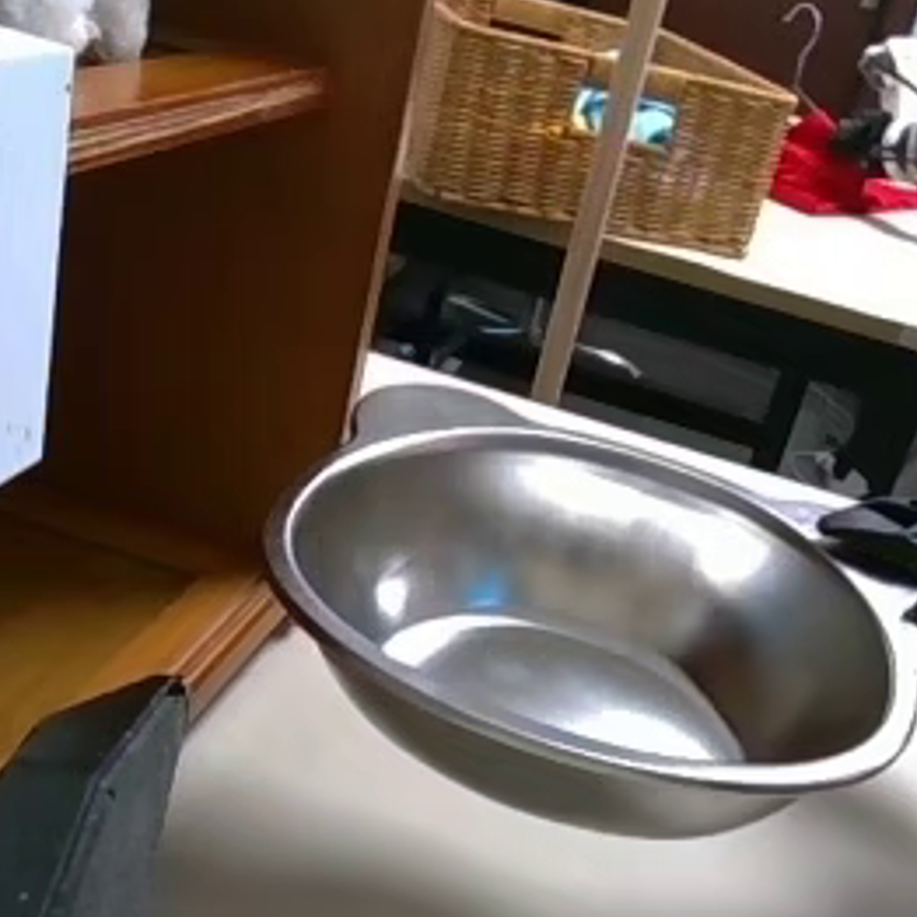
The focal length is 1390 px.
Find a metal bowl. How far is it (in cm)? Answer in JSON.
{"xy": [565, 617], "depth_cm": 36.5}
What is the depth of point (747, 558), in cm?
35.7
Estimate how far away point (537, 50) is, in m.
1.08
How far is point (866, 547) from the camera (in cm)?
33.4
